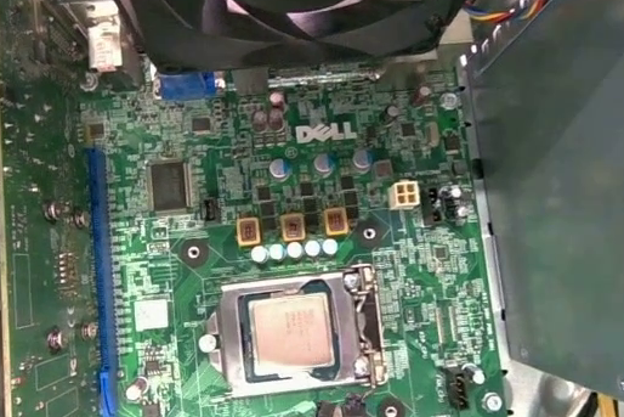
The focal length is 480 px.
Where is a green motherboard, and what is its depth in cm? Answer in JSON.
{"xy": [265, 218], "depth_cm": 20.6}
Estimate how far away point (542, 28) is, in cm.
16.5
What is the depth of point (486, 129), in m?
0.216
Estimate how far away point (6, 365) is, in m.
0.126
